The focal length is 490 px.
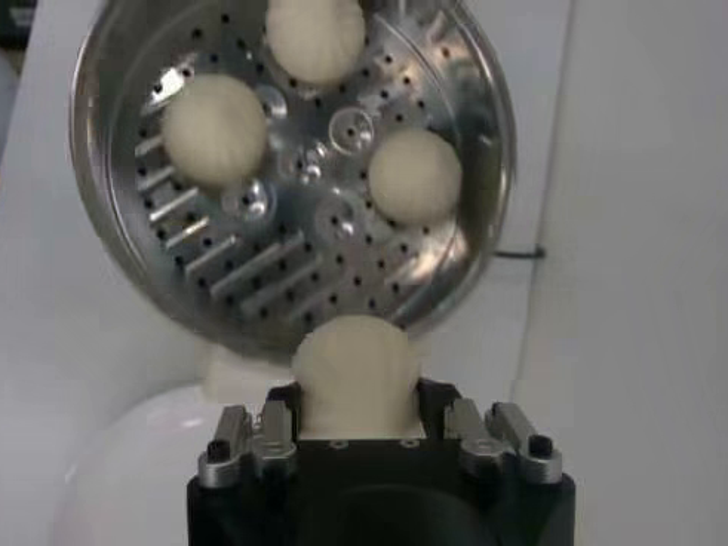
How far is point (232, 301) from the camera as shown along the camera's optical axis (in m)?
0.37

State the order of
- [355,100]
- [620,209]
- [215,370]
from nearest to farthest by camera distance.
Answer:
[215,370], [355,100], [620,209]

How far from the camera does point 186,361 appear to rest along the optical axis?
1.628ft

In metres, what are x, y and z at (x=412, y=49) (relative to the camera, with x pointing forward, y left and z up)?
(0.400, -0.039, 0.180)

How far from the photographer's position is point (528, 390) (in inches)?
23.36

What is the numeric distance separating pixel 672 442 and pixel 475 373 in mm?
213

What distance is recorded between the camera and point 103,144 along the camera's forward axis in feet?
1.07

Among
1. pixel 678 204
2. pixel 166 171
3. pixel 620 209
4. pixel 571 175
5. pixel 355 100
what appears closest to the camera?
pixel 166 171

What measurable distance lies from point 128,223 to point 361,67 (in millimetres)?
220

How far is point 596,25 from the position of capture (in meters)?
0.60

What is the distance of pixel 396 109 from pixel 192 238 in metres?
0.19

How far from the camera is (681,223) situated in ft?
1.48

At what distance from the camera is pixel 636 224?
49.7 centimetres

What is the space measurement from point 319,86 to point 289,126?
1.61 inches

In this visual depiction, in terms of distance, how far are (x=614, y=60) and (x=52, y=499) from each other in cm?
75.5

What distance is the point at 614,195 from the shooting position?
1.740 ft

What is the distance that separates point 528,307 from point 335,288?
1.017 feet

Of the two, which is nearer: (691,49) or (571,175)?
(691,49)

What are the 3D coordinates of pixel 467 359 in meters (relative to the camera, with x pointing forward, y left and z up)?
(0.581, -0.121, -0.102)

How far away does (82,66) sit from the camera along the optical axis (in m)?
0.28

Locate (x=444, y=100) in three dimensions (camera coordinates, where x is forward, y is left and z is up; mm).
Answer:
(402, -64, 140)

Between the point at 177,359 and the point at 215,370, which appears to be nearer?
the point at 215,370

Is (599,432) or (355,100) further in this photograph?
(599,432)
